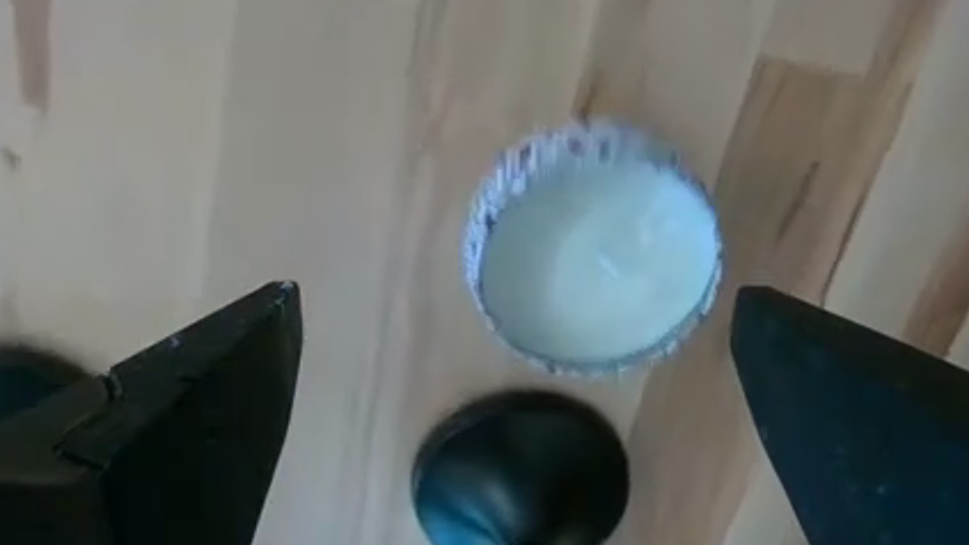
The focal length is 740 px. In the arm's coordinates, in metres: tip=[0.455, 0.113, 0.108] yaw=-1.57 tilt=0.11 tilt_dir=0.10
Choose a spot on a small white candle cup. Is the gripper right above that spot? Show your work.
Small white candle cup: at (596, 253)
Going straight down, the gripper lands at: (510, 217)
Gap right in the image ~ 0.022 m
Gap up in the image ~ -0.010 m
Image right, in the arm's axes = (cos(yaw), sin(yaw)) = (cos(-1.57), sin(-1.57)) = (0.001, -1.000)
Image up, in the arm's axes = (-sin(yaw), cos(yaw)) = (1.000, 0.001)
Move = gap right * image right + gap up * image up = 0.022 * (0.001, -1.000) + (-0.010) * (1.000, 0.001) = (-0.010, -0.022) m
Goal = tip + move = (0.455, 0.113) + (-0.010, -0.022) = (0.445, 0.091) m
Distance to move = sqrt((-0.010)**2 + (-0.022)**2) = 0.024 m
Lined up (within 0.02 m)? 0.024 >= 0.02, so no
